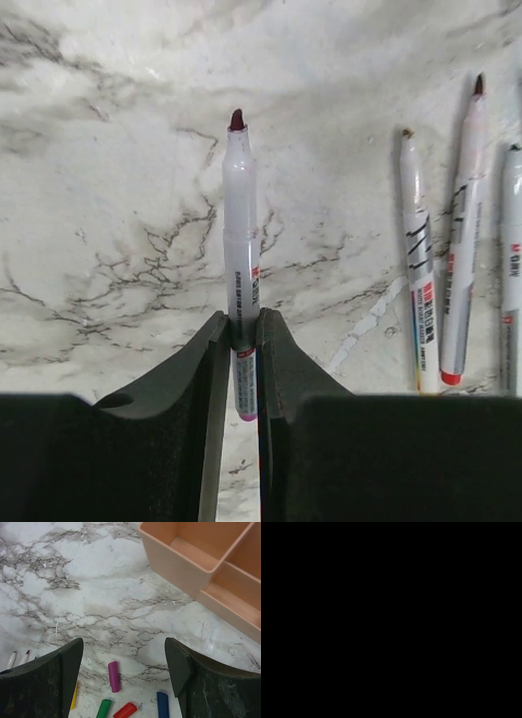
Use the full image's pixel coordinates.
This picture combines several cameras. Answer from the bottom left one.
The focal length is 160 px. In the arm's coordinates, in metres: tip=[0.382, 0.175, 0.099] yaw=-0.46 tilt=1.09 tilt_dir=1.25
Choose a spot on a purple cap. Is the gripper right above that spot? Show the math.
Purple cap: at (113, 676)
Where the gripper would land: (140, 643)
Error right in the image ~ -0.037 m
Error up in the image ~ -0.044 m
Image right, in the arm's axes = (cos(yaw), sin(yaw)) = (cos(-0.46), sin(-0.46)) = (0.896, -0.444)
Image up, in the arm's axes = (-sin(yaw), cos(yaw)) = (0.444, 0.896)
Move = error right * image right + error up * image up = -0.037 * (0.896, -0.444) + (-0.044) * (0.444, 0.896) = (-0.053, -0.023) m
Goal = tip + move = (0.382, 0.175) + (-0.053, -0.023) = (0.329, 0.152) m
Distance to move = sqrt((-0.053)**2 + (-0.023)**2) = 0.058 m
Lined up (within 0.02 m)? 0.058 >= 0.02, so no
